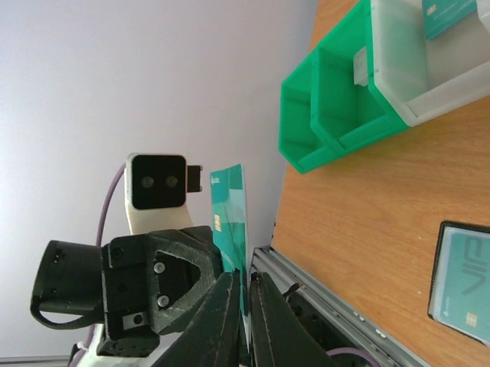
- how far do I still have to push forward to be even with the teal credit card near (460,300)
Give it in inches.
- Approx. 5 in.
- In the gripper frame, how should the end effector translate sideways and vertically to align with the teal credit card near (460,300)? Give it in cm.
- Move the gripper 20 cm to the right and 15 cm down.
